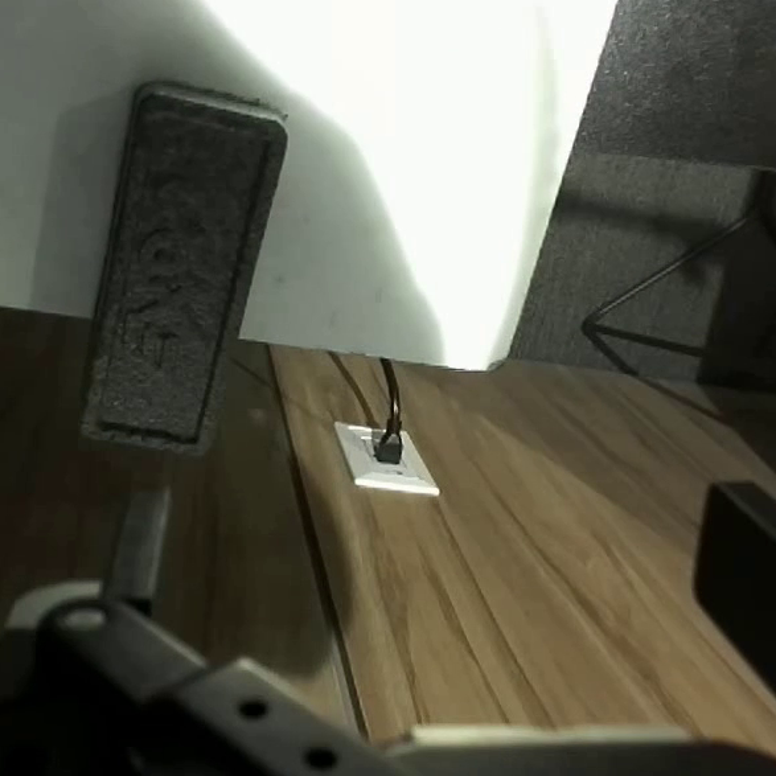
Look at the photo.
Euclidean distance the white outlet plate near x=401, y=477 to the bar near x=185, y=267 (mm):
682
physical length of the bar near x=185, y=267 (mm):
132
the white outlet plate near x=401, y=477/the bar near x=185, y=267 closer to camera:
bar
